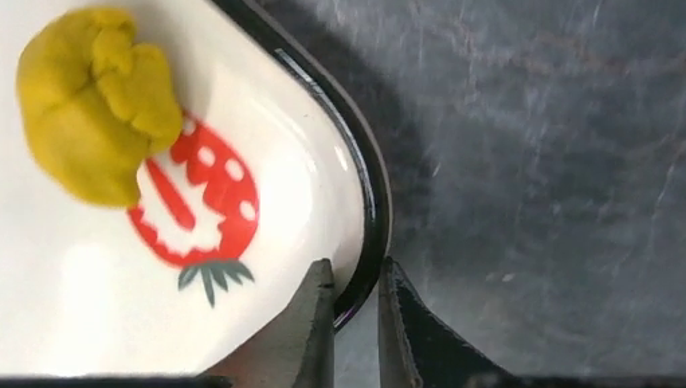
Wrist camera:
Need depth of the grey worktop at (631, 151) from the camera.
Its depth is about 13.2cm.
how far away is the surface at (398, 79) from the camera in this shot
It's about 14.4cm away.
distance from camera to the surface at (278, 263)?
Around 16.8cm.
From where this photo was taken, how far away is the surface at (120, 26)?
14.9cm from the camera.
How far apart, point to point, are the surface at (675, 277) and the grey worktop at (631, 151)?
Straight line: 3.4cm.
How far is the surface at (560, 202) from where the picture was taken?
Somewhere near 14.0cm.
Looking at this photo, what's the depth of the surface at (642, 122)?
It's 12.9cm away.
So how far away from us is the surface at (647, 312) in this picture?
It's about 14.1cm away.
